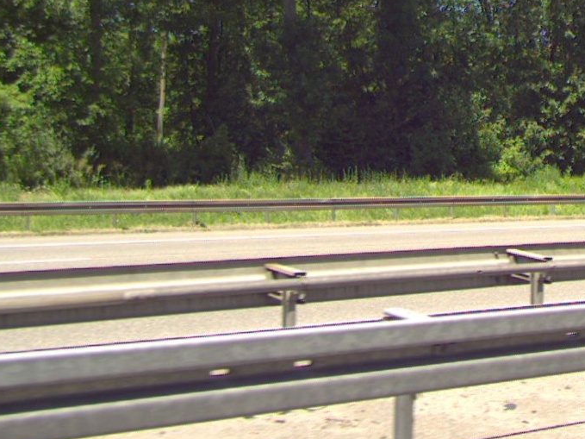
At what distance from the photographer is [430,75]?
4417 cm

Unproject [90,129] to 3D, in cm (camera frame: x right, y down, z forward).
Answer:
(-841, -371, 3748)

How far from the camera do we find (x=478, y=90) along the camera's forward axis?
42.3 metres

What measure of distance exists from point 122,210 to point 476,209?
1133cm

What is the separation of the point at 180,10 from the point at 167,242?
1242 inches

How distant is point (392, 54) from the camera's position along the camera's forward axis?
4202 cm

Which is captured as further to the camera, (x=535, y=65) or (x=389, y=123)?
(x=535, y=65)

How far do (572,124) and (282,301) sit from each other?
4169 centimetres

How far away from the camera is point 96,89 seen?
1458 inches

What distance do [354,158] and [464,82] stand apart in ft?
28.9

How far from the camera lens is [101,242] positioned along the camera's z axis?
1670 cm

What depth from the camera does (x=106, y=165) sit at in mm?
37497

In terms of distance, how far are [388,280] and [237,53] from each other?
37078 millimetres

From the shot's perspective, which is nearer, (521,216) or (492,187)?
(521,216)

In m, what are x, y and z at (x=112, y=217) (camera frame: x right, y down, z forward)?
(-4.42, -0.08, 22.36)

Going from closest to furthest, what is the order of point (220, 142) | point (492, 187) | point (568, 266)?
point (568, 266) → point (492, 187) → point (220, 142)

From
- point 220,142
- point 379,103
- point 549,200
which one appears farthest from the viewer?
point 379,103

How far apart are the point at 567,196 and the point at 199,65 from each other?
2316cm

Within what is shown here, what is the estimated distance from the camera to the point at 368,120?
138ft

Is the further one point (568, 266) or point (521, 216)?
point (521, 216)

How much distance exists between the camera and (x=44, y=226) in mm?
20908

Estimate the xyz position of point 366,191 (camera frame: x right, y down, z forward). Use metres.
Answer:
(2.59, -0.94, 29.07)

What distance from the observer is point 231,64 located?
42371 millimetres
